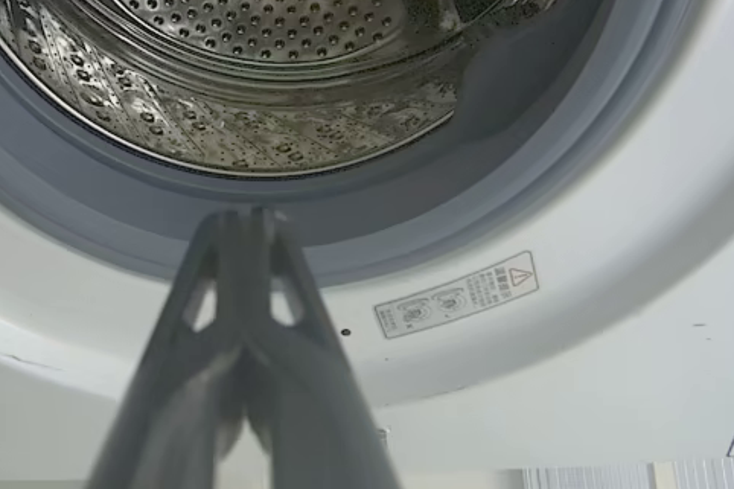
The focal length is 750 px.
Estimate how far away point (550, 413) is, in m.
0.393
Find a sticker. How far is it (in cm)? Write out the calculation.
Location: (501, 282)
Opposite edges: (381, 326), (534, 270)
Apparent size = sqrt((534 - 381)^2 + (326 - 270)^2) = 163 px
Physical size ≈ 8.2 cm
Depth = focal length * physical size / apparent size = 750 * 8.2 / 163 = 37.7 cm
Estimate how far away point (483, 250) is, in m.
0.362
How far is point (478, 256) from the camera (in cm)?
36.5
